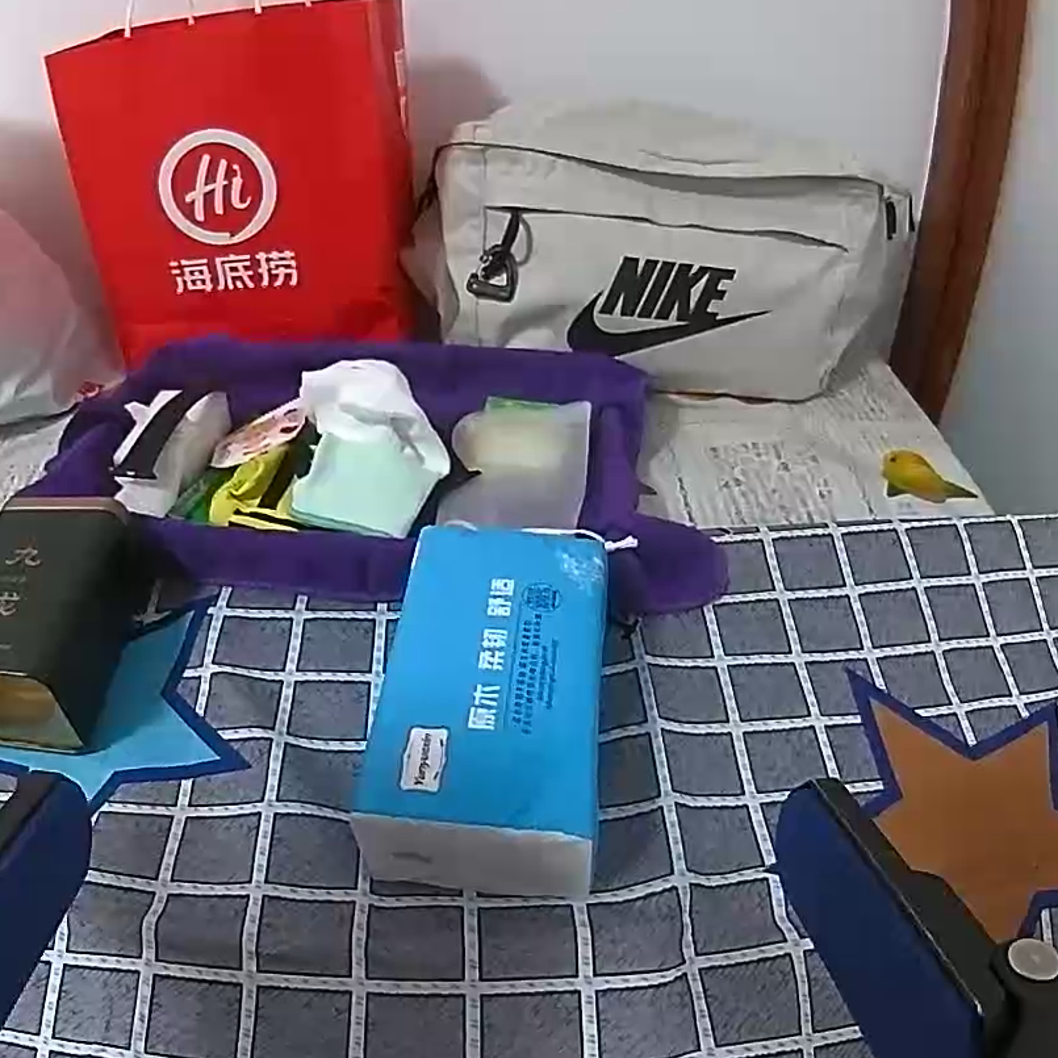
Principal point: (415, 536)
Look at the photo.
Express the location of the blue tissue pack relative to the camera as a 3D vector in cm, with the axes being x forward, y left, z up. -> (28.5, -1.6, -7.6)
